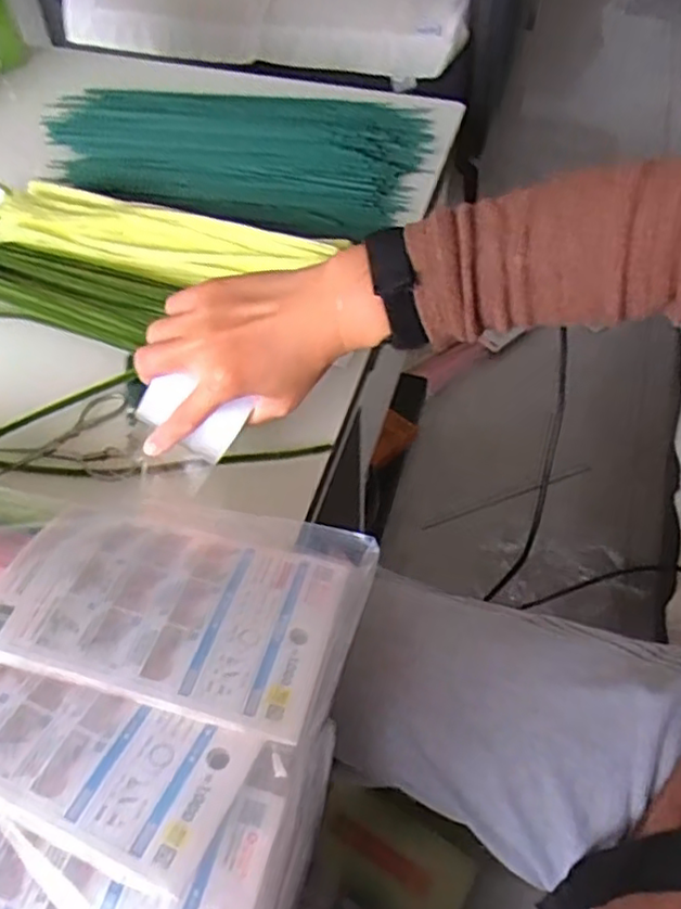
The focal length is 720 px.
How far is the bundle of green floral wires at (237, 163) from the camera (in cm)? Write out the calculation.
Edges: (43, 126), (431, 151)
Physical size: about 40.1 cm
Size in pixels = sqrt((431 - 43)^2 + (151 - 126)^2) = 389 px
Distance = focal length * physical size / size in pixels = 720 * 40.1 / 389 = 74.2 cm
